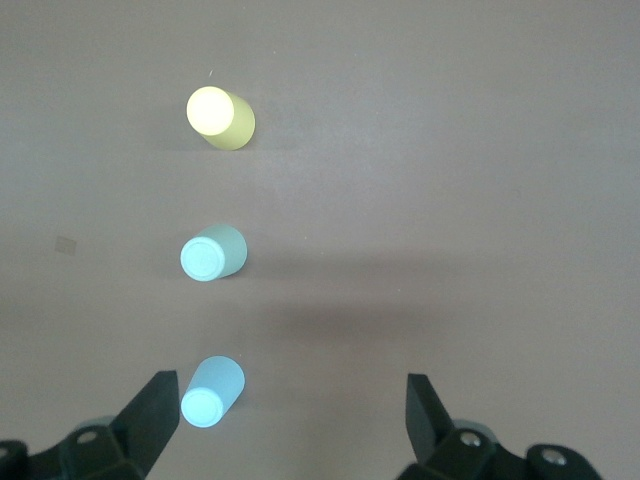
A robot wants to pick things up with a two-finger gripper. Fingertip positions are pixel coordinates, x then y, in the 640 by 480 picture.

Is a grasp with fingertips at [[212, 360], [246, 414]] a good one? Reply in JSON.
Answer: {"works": false, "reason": "slips"}

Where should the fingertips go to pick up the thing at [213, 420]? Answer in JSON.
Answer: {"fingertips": [[183, 380], [236, 409]]}

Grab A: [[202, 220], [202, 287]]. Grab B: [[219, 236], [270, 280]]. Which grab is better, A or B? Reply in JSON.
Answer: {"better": "A", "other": "finger_hits_object"}

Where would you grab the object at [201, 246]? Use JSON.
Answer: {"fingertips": [[198, 227], [229, 281]]}

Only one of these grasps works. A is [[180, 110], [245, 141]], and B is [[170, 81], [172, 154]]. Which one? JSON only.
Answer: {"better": "A", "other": "misses"}

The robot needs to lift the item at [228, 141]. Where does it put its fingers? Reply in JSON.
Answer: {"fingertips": [[205, 146], [238, 88]]}

